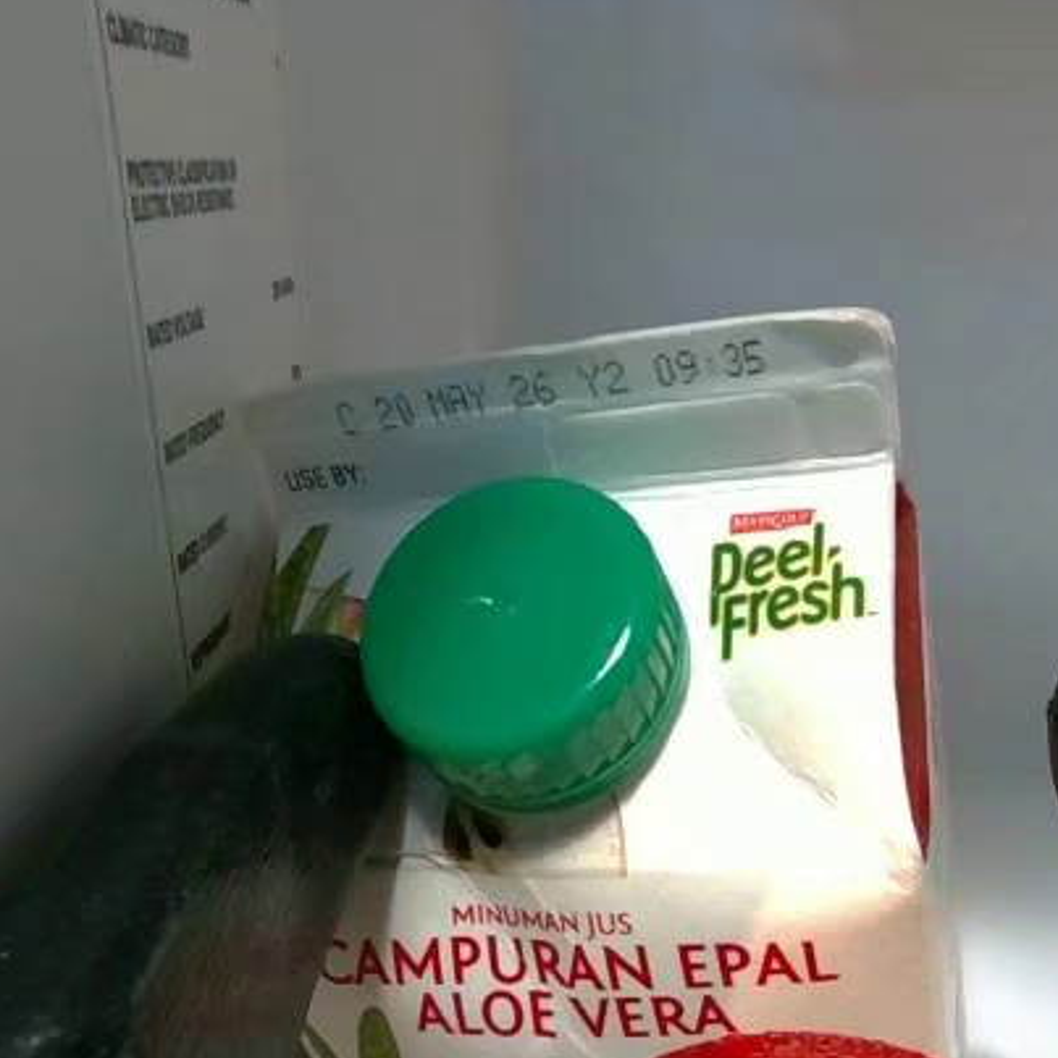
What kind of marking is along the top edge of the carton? A line of dark dot-printed text reads "C 20 MAY 26 Y2 09:35".
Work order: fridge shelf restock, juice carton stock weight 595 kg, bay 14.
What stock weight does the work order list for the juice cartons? 595 kg
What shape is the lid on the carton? It is round, like a short cylinder with a ridged side.
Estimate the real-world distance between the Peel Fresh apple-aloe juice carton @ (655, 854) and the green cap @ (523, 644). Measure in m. 0.021 meters.
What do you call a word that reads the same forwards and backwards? A palindrome
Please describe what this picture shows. A Peel Fresh apple and aloe vera juice carton with a green screw cap stands next to a pale wall with a printed label, while a dark, blurry gripper finger reaches in from the lower left.
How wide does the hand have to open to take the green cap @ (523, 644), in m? 0.025 meters.
